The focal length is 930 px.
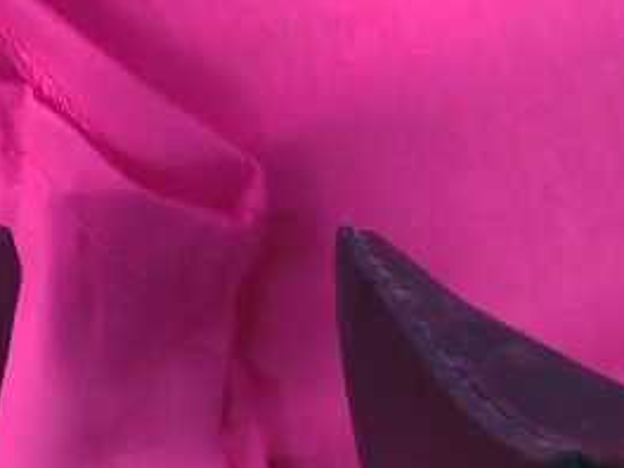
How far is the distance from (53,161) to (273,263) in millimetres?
44

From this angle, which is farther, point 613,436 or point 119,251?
point 119,251

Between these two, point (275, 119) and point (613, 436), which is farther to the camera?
point (275, 119)

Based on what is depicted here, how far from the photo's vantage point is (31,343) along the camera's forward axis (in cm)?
17.2

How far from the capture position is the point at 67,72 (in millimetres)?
156

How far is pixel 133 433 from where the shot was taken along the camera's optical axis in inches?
6.92

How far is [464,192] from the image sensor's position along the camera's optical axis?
16.2cm

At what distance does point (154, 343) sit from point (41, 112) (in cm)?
4.7

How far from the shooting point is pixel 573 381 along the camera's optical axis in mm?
89

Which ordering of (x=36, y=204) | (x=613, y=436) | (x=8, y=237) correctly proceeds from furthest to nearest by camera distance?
(x=36, y=204), (x=8, y=237), (x=613, y=436)

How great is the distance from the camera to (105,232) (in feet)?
0.539

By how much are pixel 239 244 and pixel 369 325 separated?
4.6 cm

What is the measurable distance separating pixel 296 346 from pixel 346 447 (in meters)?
0.021

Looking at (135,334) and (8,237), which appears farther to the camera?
(135,334)

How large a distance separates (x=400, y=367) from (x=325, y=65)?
0.066 meters

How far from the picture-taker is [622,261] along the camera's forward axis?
0.536 feet

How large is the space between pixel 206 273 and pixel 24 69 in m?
0.049

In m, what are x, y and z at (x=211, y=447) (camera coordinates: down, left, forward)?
(0.040, 0.019, 0.177)

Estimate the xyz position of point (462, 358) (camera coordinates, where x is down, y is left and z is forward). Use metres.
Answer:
(0.012, -0.014, 0.095)

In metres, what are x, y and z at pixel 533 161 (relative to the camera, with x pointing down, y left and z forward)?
(-0.012, -0.037, 0.160)

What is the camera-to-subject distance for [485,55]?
15.5cm

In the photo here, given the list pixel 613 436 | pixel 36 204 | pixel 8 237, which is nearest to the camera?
pixel 613 436

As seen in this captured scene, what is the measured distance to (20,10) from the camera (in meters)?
0.155
